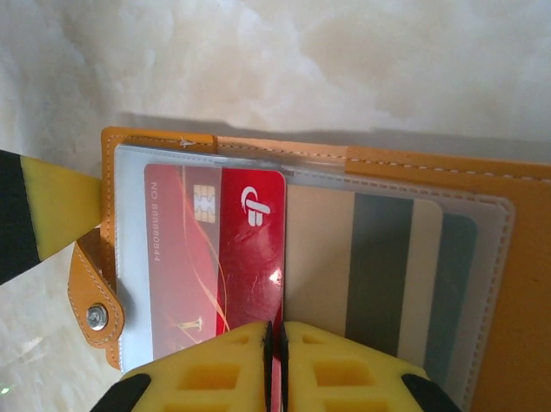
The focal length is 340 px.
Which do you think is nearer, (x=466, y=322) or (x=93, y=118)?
(x=466, y=322)

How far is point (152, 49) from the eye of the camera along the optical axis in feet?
0.40

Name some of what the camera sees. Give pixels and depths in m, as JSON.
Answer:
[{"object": "open card holder", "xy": [449, 163], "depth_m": 0.071}, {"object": "red card", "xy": [249, 257], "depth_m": 0.093}]

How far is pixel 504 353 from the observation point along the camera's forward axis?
2.73 inches

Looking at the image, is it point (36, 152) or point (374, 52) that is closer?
point (374, 52)

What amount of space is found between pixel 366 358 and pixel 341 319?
1.6cm

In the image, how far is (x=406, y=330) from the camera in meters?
0.08

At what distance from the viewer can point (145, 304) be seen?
0.400 feet

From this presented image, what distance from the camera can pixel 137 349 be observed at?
0.13 metres

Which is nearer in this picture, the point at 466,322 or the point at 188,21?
the point at 466,322

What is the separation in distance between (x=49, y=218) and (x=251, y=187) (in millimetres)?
73

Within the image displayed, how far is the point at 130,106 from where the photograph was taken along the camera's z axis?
0.13 meters

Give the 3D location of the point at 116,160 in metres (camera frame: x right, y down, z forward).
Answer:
(-0.057, -0.016, 0.122)

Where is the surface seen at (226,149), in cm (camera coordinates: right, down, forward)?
(-1.5, -1.7, 10.3)

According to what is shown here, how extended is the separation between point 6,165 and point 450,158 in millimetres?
122

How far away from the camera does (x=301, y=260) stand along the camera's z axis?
87 mm

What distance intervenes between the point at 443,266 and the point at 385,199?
0.02 m

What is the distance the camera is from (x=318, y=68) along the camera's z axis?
0.09 meters
